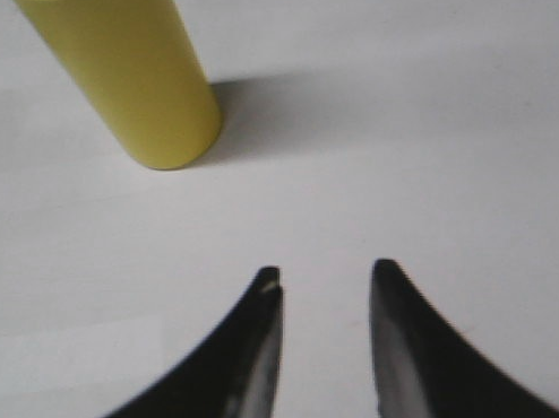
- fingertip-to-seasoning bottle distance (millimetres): 176
